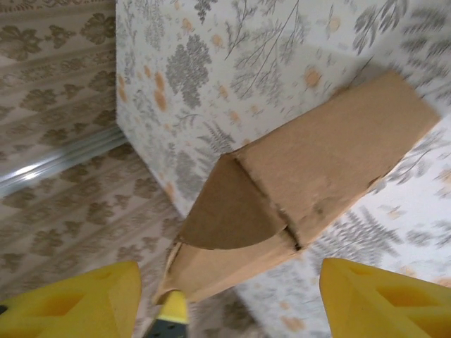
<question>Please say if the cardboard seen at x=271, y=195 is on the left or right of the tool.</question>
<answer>Right</answer>
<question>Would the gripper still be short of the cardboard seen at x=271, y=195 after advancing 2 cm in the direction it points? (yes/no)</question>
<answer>Yes</answer>
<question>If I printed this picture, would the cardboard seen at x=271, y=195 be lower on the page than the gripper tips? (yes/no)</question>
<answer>No</answer>
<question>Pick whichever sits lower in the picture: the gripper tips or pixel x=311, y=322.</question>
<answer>Pixel x=311, y=322</answer>
